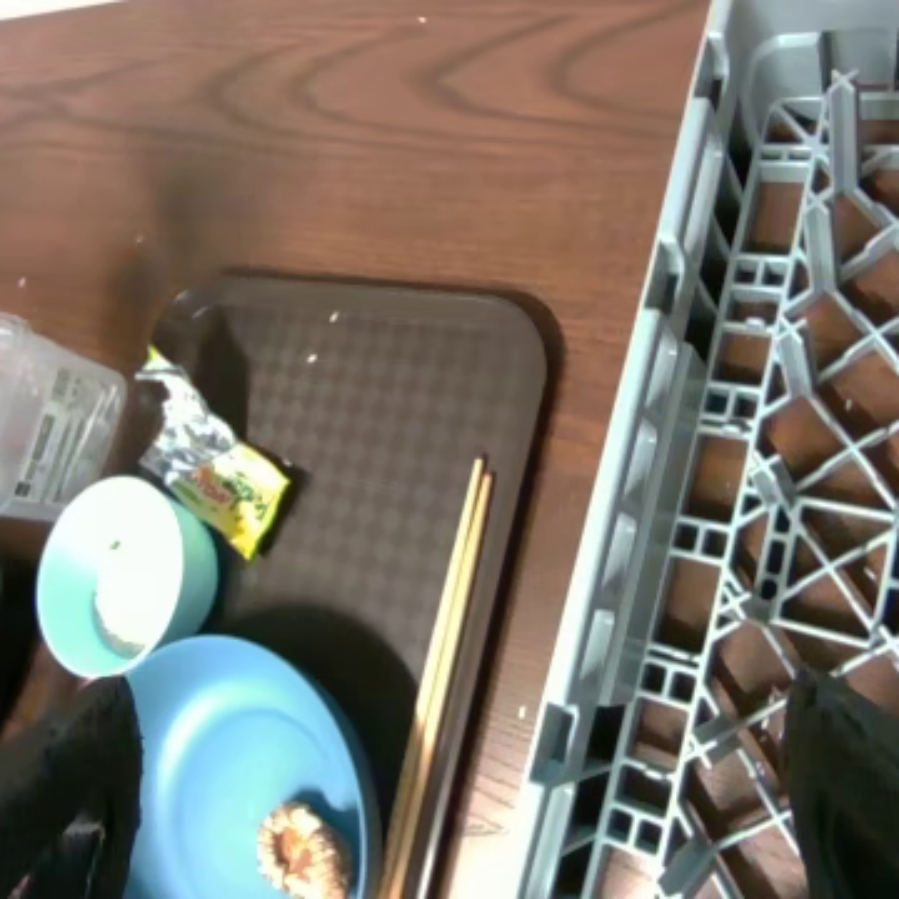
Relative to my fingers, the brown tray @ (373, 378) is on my left.
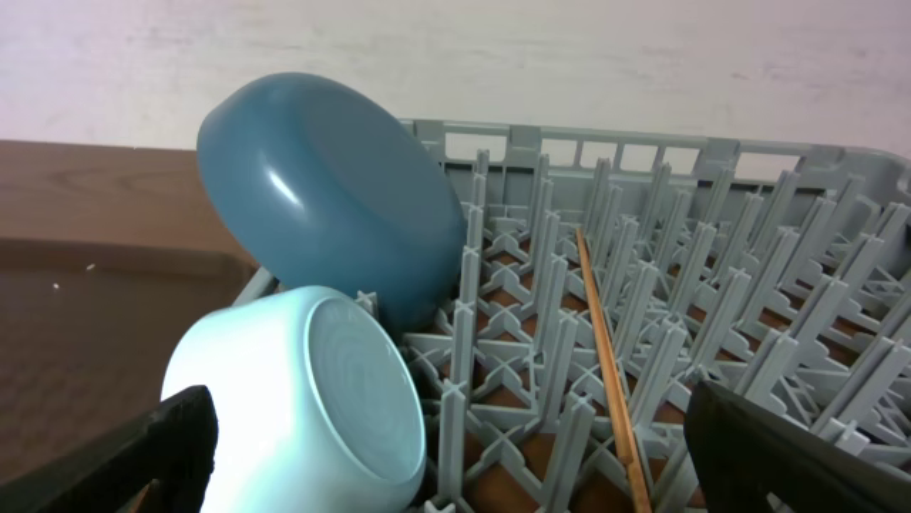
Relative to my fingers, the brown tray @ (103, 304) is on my left.
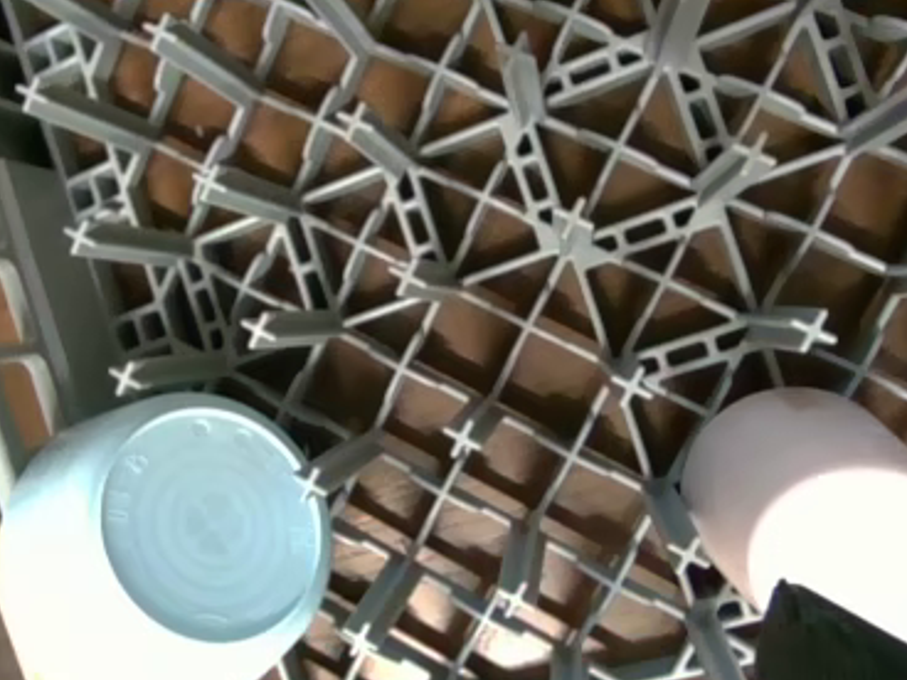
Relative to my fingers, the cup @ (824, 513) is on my right.
